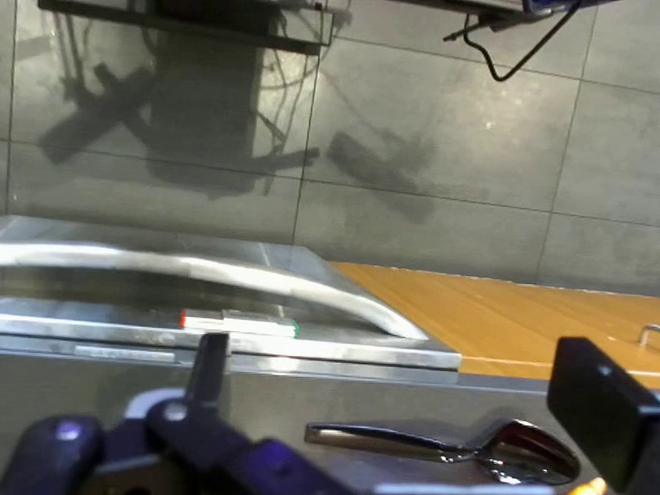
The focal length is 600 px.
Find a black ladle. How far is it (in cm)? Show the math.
Position in the image: (521, 455)
Edge pixels: (321, 444), (574, 453)
Size in pixels = √((574 − 321)² + (453 − 444)²) = 253 px
Real size ≈ 21.0 cm
Depth = focal length × real size / size in pixels = 600 × 21.0 / 253 = 49.8 cm
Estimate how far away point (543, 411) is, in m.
0.527
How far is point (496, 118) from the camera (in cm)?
138.6
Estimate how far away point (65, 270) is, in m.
0.533
